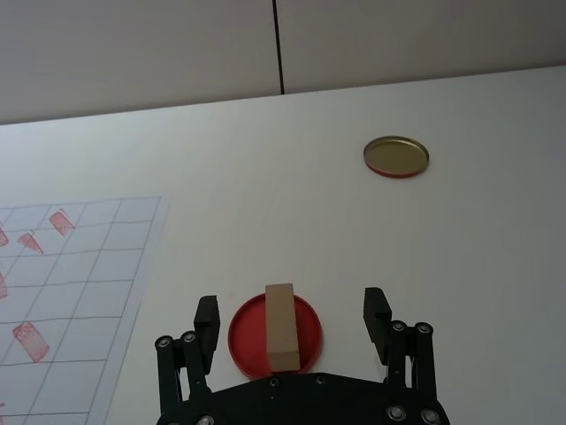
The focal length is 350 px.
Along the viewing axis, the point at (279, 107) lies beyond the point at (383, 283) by 16.0 centimeters.
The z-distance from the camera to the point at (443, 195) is 31.8 centimeters.
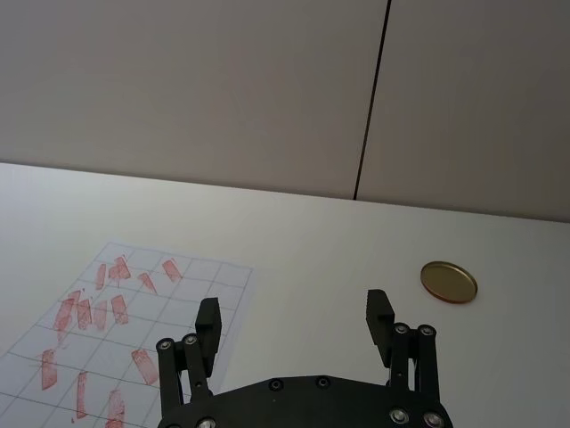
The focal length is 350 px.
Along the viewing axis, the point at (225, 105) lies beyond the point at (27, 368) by 14.9 centimeters.
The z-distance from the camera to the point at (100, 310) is 37.0 centimeters.
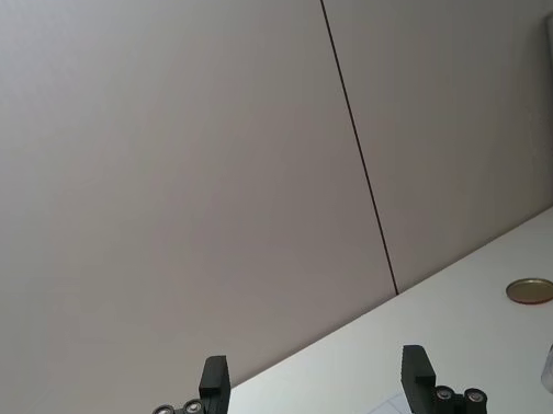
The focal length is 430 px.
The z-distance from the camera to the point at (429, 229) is 68.1 centimeters.
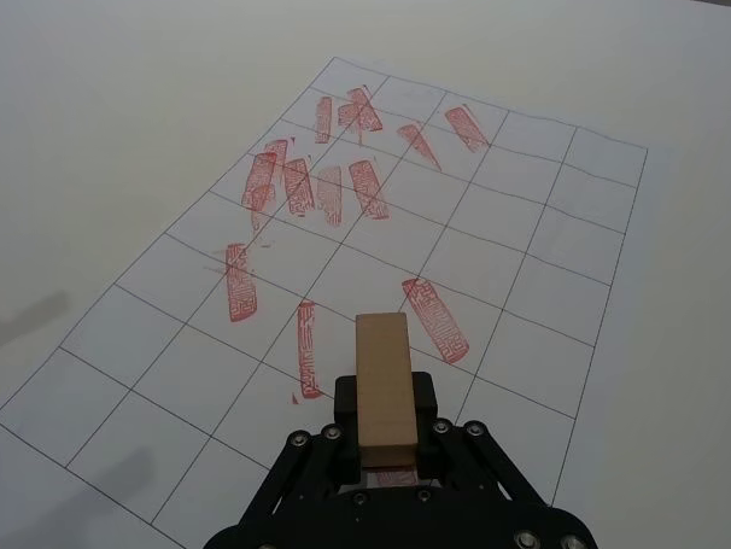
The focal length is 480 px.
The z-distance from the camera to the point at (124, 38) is 29.4 centimeters.
